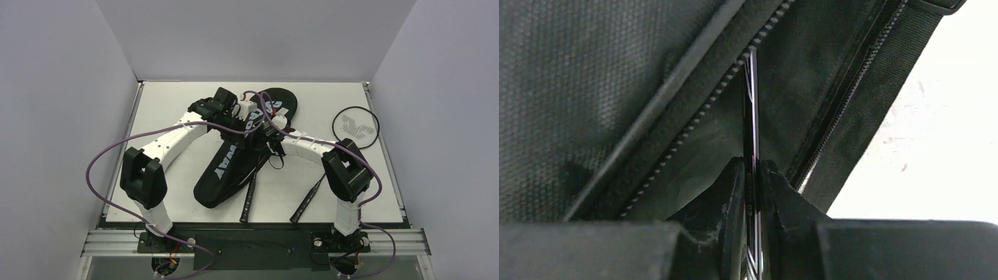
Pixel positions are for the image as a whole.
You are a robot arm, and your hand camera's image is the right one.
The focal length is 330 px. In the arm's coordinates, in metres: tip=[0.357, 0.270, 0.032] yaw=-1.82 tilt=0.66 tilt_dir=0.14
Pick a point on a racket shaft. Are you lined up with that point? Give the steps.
Racket shaft: at (752, 96)
Going straight down, the gripper lands at: (767, 147)
Gap right in the image ≈ 0.005 m (measured in the arm's xy plane; from this camera angle, the point appears left of the landing spot)
Gap up in the image ≈ 0.034 m
Image right, in the arm's axes = (cos(yaw), sin(yaw)) = (cos(-1.82), sin(-1.82)) = (-0.247, -0.969)
Image up, in the arm's axes = (-sin(yaw), cos(yaw)) = (0.969, -0.247)
Move = gap right · image right + gap up · image up = 0.005 · (-0.247, -0.969) + 0.034 · (0.969, -0.247) = (0.032, -0.013) m
Target = tip + move = (0.357, 0.270) + (0.032, -0.013) = (0.389, 0.257) m
Length of the move = √(0.032² + (-0.013)²) = 0.035 m
Lined up (within 0.02 m)? 0.035 ≥ 0.02, so no
